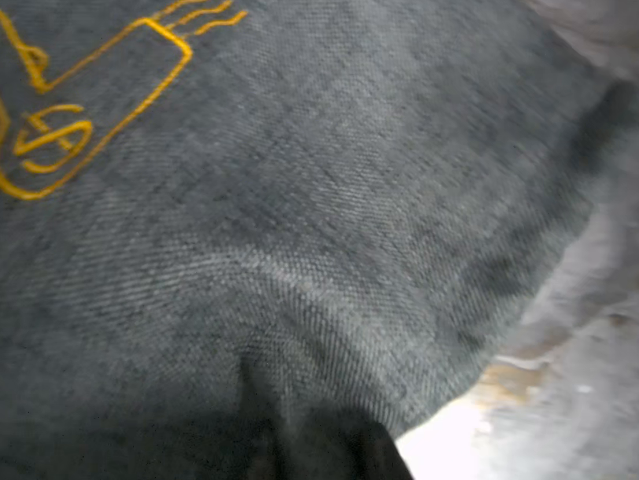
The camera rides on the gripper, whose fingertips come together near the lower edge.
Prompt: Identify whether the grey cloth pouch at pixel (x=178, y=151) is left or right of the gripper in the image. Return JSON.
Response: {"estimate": "left"}

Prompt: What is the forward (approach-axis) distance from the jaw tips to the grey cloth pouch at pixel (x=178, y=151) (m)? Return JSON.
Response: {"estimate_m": 0.029}

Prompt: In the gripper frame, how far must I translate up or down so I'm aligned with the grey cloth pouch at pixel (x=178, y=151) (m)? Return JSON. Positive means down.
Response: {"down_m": -0.061}

